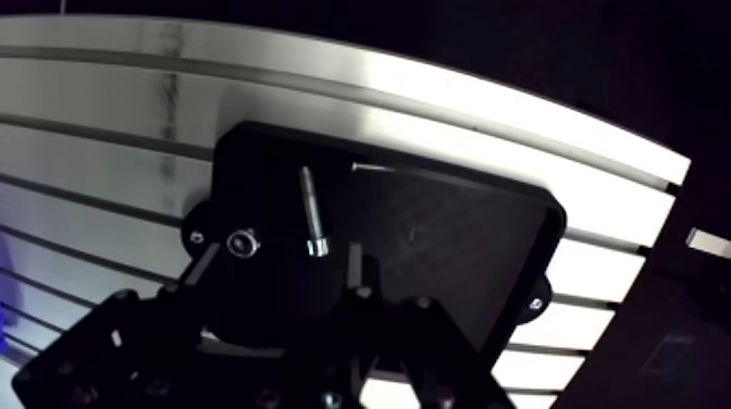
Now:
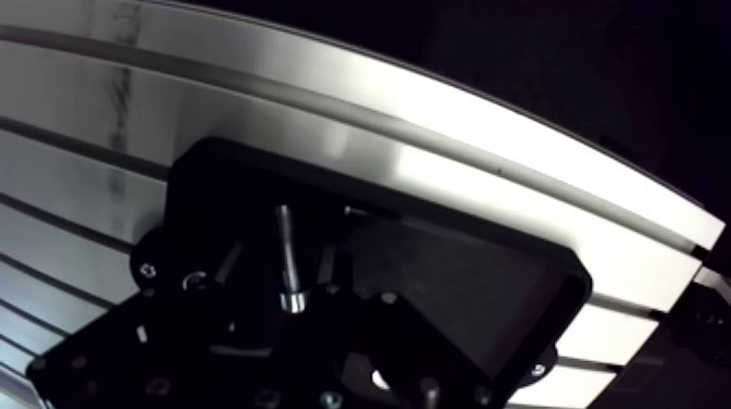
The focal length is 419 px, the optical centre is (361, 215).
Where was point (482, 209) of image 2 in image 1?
[465, 160]
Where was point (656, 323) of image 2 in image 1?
[643, 258]
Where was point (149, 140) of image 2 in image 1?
[196, 129]
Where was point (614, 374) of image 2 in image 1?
[612, 312]
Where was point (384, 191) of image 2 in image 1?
[385, 151]
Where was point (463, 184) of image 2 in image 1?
[447, 140]
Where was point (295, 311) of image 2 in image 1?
[320, 255]
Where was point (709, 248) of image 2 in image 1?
[680, 184]
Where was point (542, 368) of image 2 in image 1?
[539, 302]
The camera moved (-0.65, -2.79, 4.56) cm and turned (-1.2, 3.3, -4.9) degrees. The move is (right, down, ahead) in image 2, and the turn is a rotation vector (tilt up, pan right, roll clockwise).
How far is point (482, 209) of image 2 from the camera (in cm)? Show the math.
In image 1: (465, 160)
Lens distortion: small
Without the rotation = (465, 160) rotated by (1.2, -3.3, 4.9) degrees = (445, 160)
Shift in y = 160 - 209 = -49 px
Pixels from centre = 160 - 215 = -55 px
Depth = (focal length * move down - pixels from centre * move ahead) / shift = (419 * (-2.79) - (-55) * 4.56) / (-49) = (-1169.01 - (-250.8)) / (-49) = -918.21 / (-49) = 18.7 cm
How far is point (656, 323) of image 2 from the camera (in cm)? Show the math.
In image 1: (643, 258)
Lens distortion: too large to triangulate
Depth: about 21.7 cm
